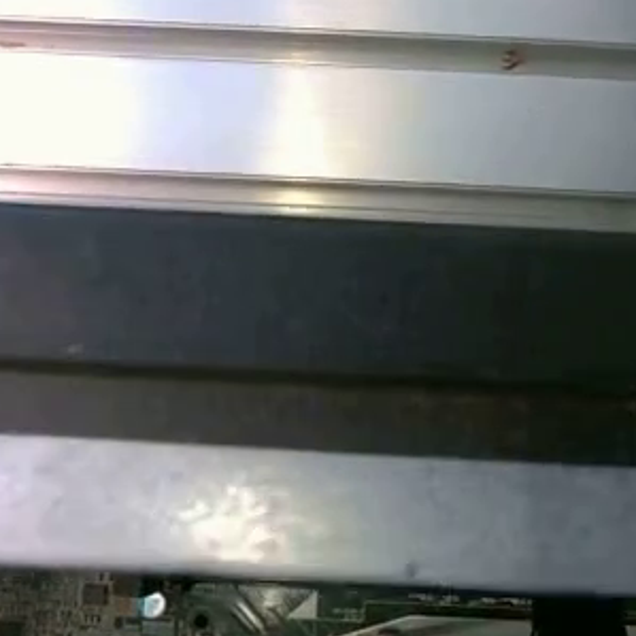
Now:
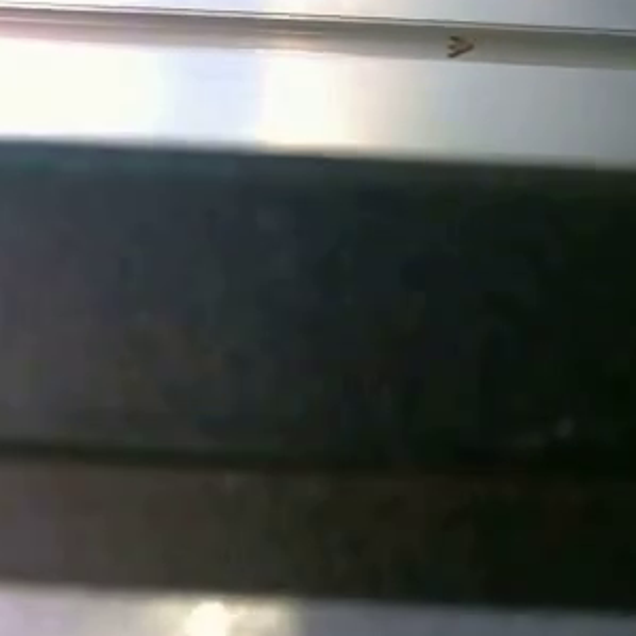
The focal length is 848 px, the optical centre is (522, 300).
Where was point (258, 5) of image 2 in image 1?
[329, 22]
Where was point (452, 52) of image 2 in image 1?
[505, 64]
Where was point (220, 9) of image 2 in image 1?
[294, 26]
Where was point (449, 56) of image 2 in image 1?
[504, 69]
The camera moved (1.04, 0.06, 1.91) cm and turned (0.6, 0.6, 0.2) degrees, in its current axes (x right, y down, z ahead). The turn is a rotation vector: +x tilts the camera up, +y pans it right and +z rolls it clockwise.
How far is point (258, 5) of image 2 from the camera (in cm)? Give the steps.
Same point in image 1: (329, 22)
Lens distortion: small
Corrected for the turn = (329, 22) rotated by (-0.6, -0.6, -0.2) degrees = (319, 32)
Shift in x = 319 − 258 = 61 px
Pixels from centre = 319 − 522 = -203 px
Depth = (focal length × move right − pixels from centre × move ahead) ÷ shift = (848 × 1.04 − (-203) × 1.91) ÷ 61 = (881.92 − (-387.73)) ÷ 61 = 1269.65 ÷ 61 = 20.8 cm
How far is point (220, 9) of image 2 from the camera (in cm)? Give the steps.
Same point in image 1: (294, 26)
Lens distortion: small
Corrected for the turn = (294, 26) rotated by (-0.6, -0.6, -0.2) degrees = (284, 36)
Shift in x = 284 − 220 = 64 px
Pixels from centre = 284 − 522 = -238 px
Depth = (focal length × move right − pixels from centre × move ahead) ÷ shift = (848 × 1.04 − (-238) × 1.91) ÷ 64 = (881.92 − (-454.58)) ÷ 64 = 1336.5 ÷ 64 = 20.9 cm
